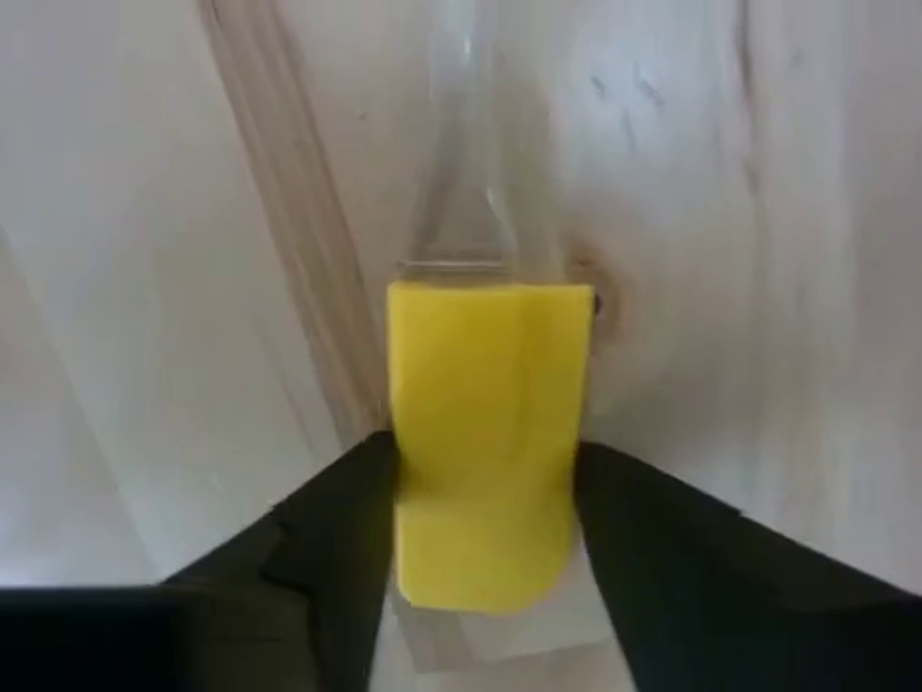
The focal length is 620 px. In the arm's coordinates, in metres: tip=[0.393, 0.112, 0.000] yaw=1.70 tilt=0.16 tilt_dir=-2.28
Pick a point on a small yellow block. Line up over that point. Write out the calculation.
Small yellow block: at (485, 406)
Spot straight below the gripper: (489, 460)
Error right in the picture ≈ 0.000 m
Error up in the picture ≈ 0.014 m
Picture right, in the arm's axes = (cos(yaw), sin(yaw)) = (cos(1.70), sin(1.70)) = (-0.129, 0.992)
Picture up, in the arm's axes = (-sin(yaw), cos(yaw)) = (-0.992, -0.129)
Move = error right * picture right + error up * picture up = 0.000 * (-0.129, 0.992) + 0.014 * (-0.992, -0.129) = (-0.014, -0.002) m
New position = tip + move = (0.393, 0.112) + (-0.014, -0.002) = (0.379, 0.110) m
Distance to move = sqrt((-0.014)^2 + (-0.002)^2) = 0.014 m
Lined up before moving (within 0.02 m)? 0.014 < 0.02, so yes
